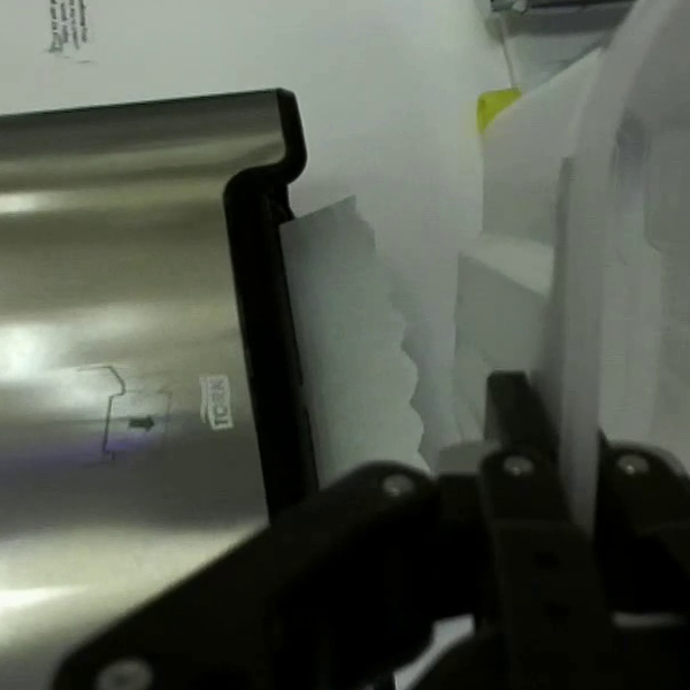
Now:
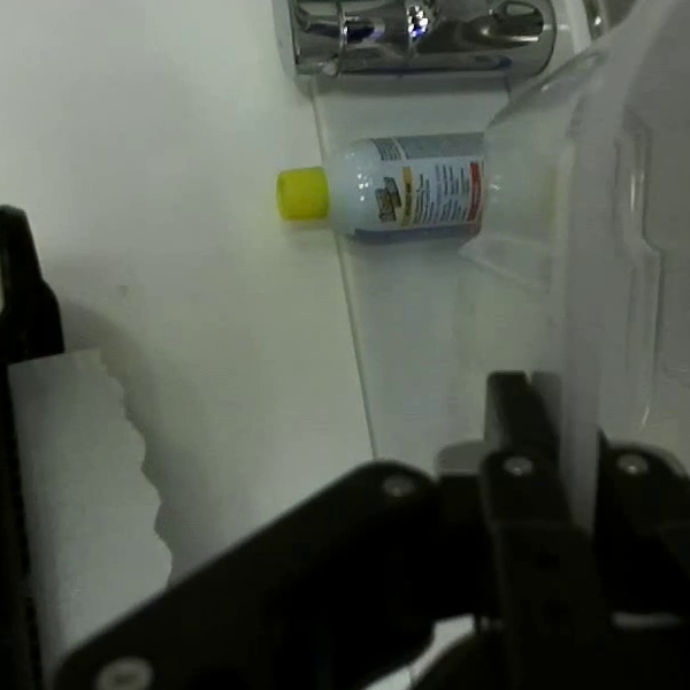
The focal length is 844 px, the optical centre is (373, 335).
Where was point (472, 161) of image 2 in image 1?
hidden
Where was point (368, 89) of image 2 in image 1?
[552, 26]
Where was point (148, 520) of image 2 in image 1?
[396, 342]
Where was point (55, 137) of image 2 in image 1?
[289, 84]
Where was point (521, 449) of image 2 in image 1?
on the gripper
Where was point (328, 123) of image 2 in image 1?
[517, 60]
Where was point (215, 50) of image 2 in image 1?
[417, 4]
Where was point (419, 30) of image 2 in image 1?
out of view
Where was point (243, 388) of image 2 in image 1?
[452, 290]
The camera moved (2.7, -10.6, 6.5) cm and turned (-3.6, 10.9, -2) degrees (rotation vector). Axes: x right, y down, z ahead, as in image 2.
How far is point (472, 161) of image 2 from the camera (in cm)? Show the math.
Match in image 1: hidden, so can't triangulate
Depth by eye: about 55.0 cm
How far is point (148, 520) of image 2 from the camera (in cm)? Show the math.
Match in image 1: (396, 342)
Lens distortion: small
Corrected for the turn = (396, 342) rotated by (3.6, -10.9, 2) degrees = (235, 286)
Parallax in y = 286 - 520 = -234 px
Pixels from centre = 286 - 335 = -49 px
Depth = (focal length * move down - pixels from centre * move ahead) / parallax = (844 * (-10.6) - (-49) * 6.5) / (-234) = (-8946.4 - (-318.5)) / (-234) = -8627.9 / (-234) = 36.9 cm
